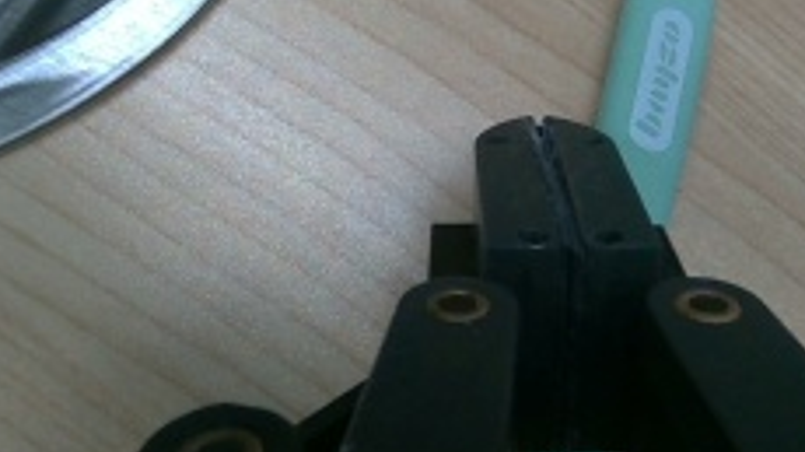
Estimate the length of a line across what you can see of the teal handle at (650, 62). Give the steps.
True size ~ 1.5 cm
Edge pixels: (615, 55), (704, 75)
Size in pixels = sqrt((704 - 615)**2 + (75 - 55)**2) = 91 px
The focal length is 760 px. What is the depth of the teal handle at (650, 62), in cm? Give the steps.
Depth = focal length * true size / size in pixels = 760 * 1.5 / 91 = 12.5 cm
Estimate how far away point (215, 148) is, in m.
0.108
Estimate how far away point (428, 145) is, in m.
0.115
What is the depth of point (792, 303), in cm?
11.9
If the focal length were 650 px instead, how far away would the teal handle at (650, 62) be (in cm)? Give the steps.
Depth = focal length * true size / size in pixels = 650 * 1.5 / 91 = 10.7 cm
